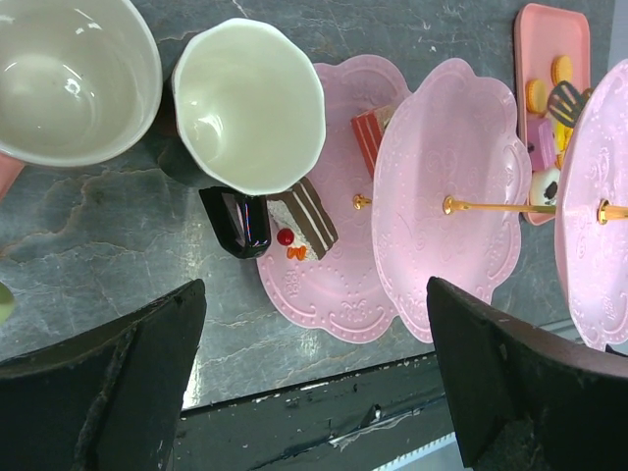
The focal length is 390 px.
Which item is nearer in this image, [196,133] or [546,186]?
[196,133]

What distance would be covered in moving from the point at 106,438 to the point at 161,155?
20.9 cm

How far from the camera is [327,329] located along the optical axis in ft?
1.141

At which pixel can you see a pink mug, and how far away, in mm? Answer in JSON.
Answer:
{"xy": [74, 69], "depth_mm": 227}

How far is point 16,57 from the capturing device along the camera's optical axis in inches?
8.32

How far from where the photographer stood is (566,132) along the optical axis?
572mm

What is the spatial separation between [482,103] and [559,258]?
154 mm

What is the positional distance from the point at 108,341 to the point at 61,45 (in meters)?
0.212

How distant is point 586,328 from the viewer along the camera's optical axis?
0.639ft

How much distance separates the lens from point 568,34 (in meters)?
0.597

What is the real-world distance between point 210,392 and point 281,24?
0.306 metres

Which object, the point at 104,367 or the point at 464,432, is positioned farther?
the point at 464,432

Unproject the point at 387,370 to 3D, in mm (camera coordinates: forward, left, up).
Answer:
(424, -74, -148)

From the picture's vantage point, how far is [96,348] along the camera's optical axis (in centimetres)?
8.0

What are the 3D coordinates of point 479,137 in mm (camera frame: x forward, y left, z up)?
(297, -124, 77)

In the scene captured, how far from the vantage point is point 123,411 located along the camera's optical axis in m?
0.086

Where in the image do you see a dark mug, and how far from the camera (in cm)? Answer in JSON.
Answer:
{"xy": [250, 103], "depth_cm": 24.2}

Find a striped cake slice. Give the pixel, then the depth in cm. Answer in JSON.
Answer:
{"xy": [305, 217], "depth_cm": 31.2}

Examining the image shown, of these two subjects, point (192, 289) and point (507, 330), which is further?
point (192, 289)

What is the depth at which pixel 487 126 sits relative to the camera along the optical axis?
29.8 centimetres
